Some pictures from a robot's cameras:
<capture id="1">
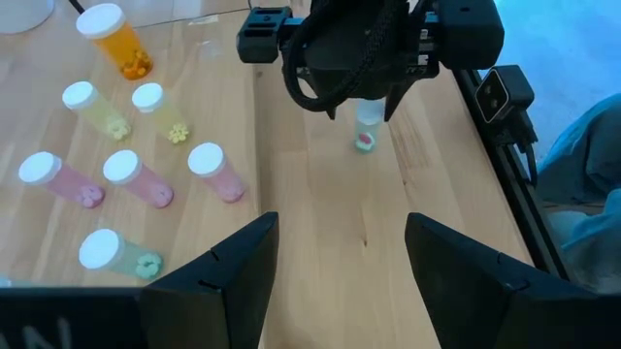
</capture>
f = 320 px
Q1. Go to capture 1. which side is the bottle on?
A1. left

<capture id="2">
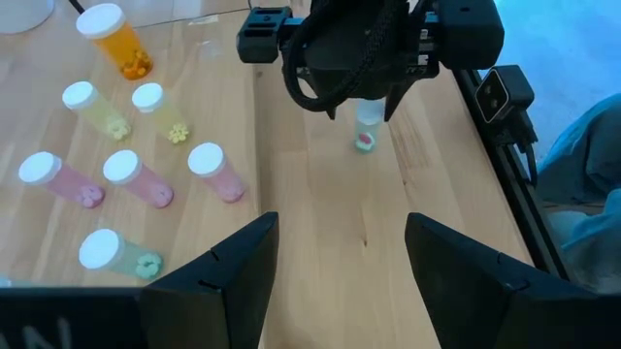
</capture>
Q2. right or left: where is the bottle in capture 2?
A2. left

